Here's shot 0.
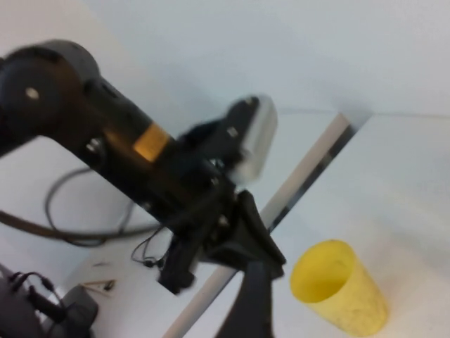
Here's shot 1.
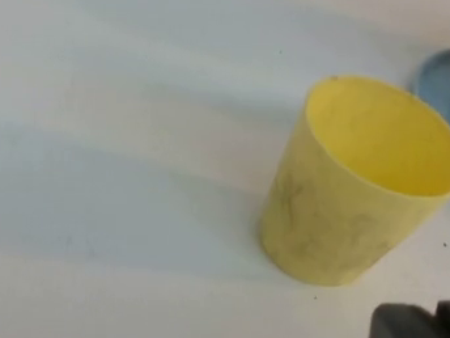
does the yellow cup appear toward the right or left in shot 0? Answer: right
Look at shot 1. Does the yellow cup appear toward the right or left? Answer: right
